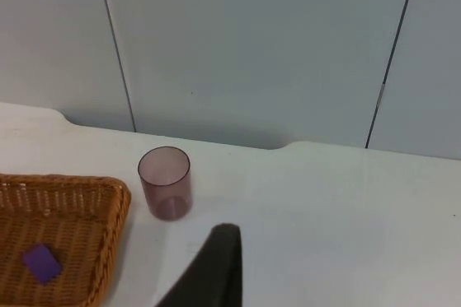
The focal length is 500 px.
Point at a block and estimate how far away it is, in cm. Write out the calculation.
Pixel: (41, 263)
Opposite edges: (31, 248), (53, 278)
Apparent span = √((53 - 31)² + (278 - 248)²) = 37 px
Physical span ≈ 4.7 cm
Depth = focal length · physical span / apparent span = 500 · 4.7 / 37 = 63.5 cm
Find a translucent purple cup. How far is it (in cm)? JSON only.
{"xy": [165, 184], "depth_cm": 63.9}
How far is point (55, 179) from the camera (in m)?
0.688
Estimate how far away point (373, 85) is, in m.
0.740
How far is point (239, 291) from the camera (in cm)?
10.6
